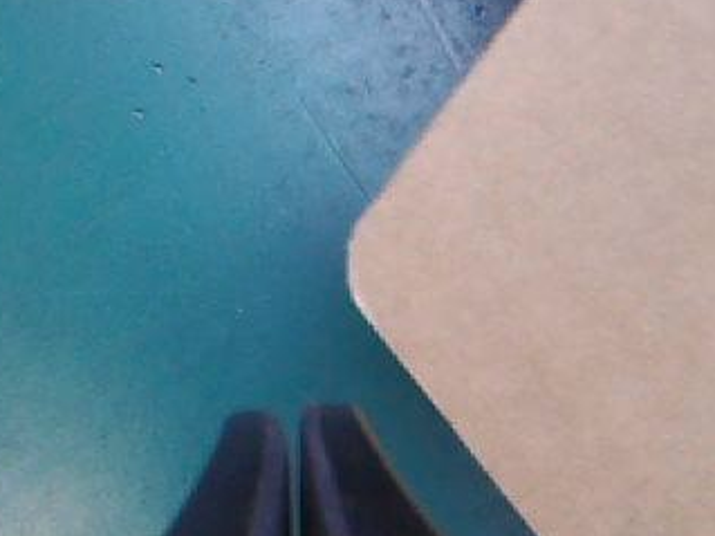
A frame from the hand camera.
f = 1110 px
From the camera, how far is the surface at (270, 162)? A rough figure will do. -> 300 millimetres
Estimate the camera's range to the surface at (240, 81). A rough figure will do. -> 300 millimetres
How far are the surface at (240, 81) and the surface at (178, 187) from each other? A rough figure will do. -> 34 millimetres
Distance from camera to the surface at (178, 187): does it exceed 580 millimetres? Return a boolean. -> false
